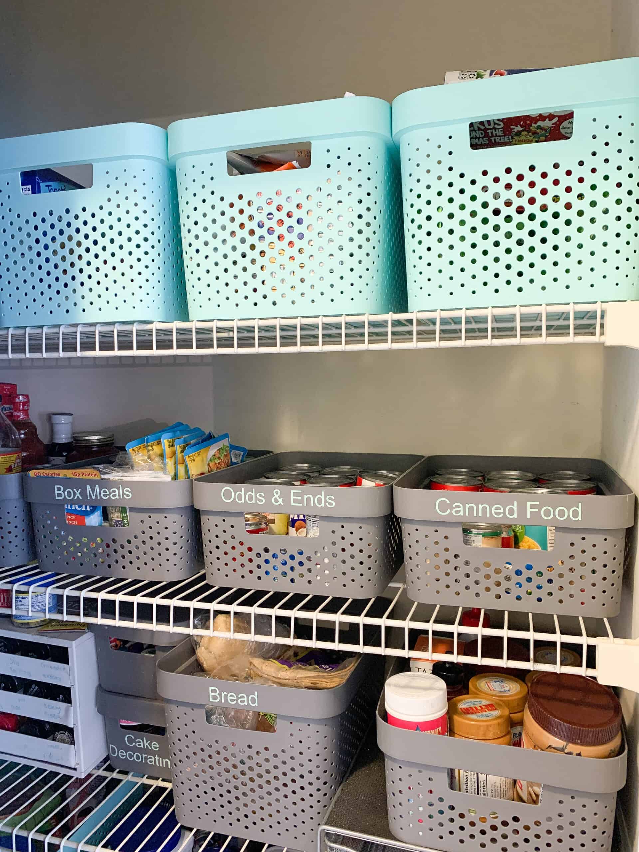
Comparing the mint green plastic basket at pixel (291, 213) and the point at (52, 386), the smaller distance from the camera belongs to the mint green plastic basket at pixel (291, 213).
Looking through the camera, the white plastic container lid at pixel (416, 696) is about 111.2 cm away.
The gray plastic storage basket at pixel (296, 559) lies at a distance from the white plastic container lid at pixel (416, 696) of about 21.7 cm.
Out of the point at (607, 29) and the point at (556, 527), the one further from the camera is the point at (607, 29).
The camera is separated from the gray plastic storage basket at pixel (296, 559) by 118.4 cm.
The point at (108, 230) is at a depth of 117.3 cm.
